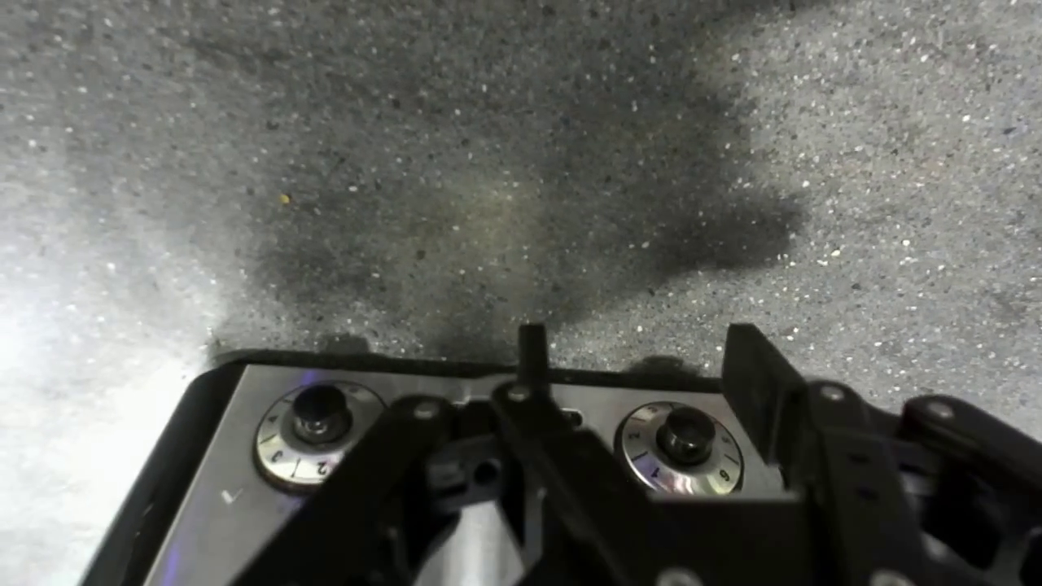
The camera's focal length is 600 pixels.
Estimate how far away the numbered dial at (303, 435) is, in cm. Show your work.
Physical size: about 4.6 cm
Opposite edges: (266, 478), (351, 383)
Size in pixels = sqrt((351 - 266)^2 + (478 - 383)^2) = 127 px
Depth = focal length * physical size / size in pixels = 600 * 4.6 / 127 = 21.7 cm
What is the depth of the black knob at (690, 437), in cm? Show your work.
Physical size: about 2.0 cm
Opposite edges: (664, 422), (711, 450)
Size in pixels = sqrt((711 - 664)^2 + (450 - 422)^2) = 55 px
Depth = focal length * physical size / size in pixels = 600 * 2.0 / 55 = 21.8 cm
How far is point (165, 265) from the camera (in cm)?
23.3
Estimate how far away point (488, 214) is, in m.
0.22
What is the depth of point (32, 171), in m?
0.21
